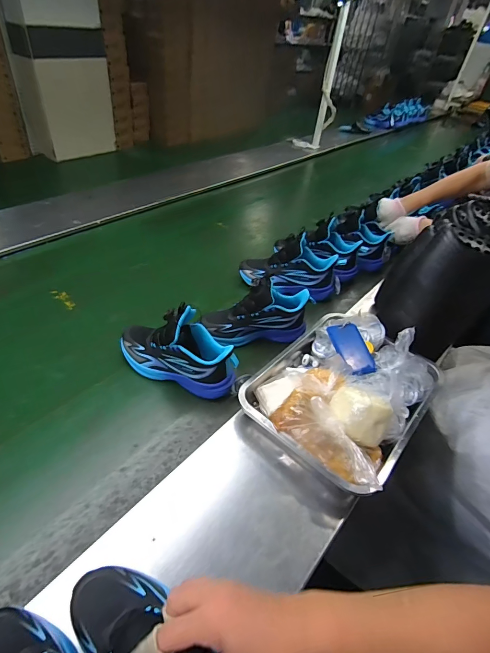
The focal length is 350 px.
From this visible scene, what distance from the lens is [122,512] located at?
50.0cm

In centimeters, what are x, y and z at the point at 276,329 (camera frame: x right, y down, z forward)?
(6.7, 0.8, 77.4)

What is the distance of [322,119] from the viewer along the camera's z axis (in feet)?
6.30

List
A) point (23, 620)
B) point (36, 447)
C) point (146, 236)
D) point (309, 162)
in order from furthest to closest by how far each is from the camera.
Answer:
point (309, 162)
point (146, 236)
point (36, 447)
point (23, 620)

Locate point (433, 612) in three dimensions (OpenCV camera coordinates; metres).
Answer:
(0.149, 0.228, 0.277)

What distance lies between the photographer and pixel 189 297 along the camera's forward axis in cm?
90.6

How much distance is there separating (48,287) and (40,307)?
0.227ft

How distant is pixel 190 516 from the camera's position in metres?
0.49

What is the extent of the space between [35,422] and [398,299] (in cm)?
78.8

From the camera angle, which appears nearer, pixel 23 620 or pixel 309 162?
pixel 23 620

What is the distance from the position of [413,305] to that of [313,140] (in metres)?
1.57

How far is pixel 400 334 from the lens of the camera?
628 mm

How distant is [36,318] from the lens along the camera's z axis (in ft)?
2.58

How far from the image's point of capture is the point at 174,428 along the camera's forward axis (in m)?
0.62

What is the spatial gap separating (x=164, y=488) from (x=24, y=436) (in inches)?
10.46

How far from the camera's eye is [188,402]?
667 millimetres

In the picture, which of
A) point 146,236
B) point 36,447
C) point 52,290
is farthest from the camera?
point 146,236

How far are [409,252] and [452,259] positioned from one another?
13.2cm

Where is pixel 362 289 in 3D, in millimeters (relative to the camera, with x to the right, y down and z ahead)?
(330, -101, 1020)

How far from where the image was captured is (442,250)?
27.74 inches

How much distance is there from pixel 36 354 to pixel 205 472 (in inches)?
17.20

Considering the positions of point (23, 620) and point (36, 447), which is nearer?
point (23, 620)

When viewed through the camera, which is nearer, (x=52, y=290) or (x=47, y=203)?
(x=52, y=290)
